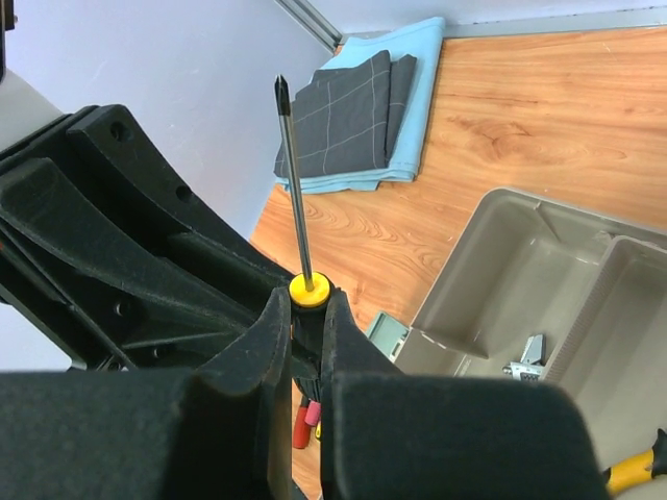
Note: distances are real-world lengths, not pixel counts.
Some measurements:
What is the Euclidean distance between the spot at pixel (x=180, y=260) and the spot at pixel (x=144, y=256)?
Answer:
Approx. 31 mm.
Can you estimate how far the spot at pixel (x=561, y=350) is from the spot at pixel (x=547, y=117)?
Answer:
Approx. 338 mm.
Compute the depth of the spot at pixel (x=144, y=256) in camera coordinates.
Answer:
Approx. 143 mm.
I'm wondering how far the spot at pixel (x=406, y=364) is from the spot at pixel (x=423, y=103).
Answer:
Approx. 387 mm.
Depth of the spot at pixel (x=554, y=363) from the viewer?
Answer:
Approx. 266 mm.
Tell me which of the spot at pixel (x=406, y=364) and the spot at pixel (x=547, y=117) sits nearer to the lens.
Answer:
The spot at pixel (x=406, y=364).
